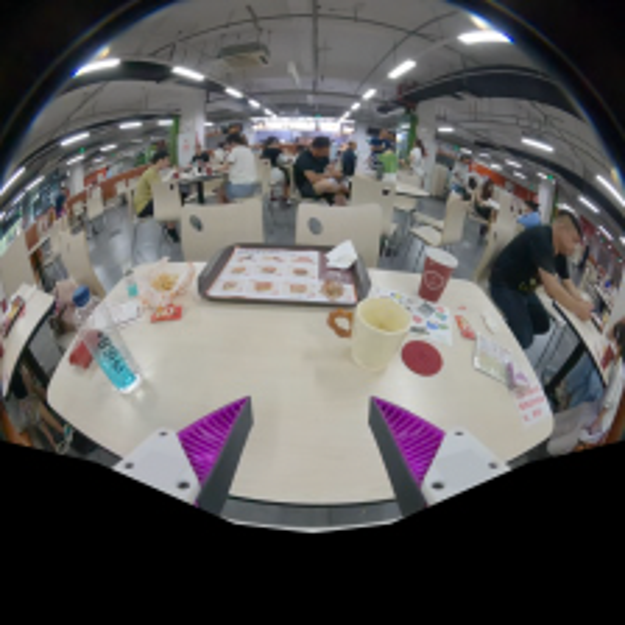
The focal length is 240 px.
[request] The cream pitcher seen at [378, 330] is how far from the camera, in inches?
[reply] It's 13.7 inches away.
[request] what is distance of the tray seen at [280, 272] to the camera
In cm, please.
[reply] The camera is 64.2 centimetres from the tray seen at [280, 272].
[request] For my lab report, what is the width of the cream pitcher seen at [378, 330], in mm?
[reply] Approximately 108 millimetres.
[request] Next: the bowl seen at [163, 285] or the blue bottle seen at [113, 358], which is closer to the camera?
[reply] The blue bottle is the nearer one.
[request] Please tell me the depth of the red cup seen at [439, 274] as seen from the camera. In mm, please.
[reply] The camera is 536 millimetres from the red cup seen at [439, 274].
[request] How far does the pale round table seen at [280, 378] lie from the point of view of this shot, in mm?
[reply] Approximately 394 millimetres.
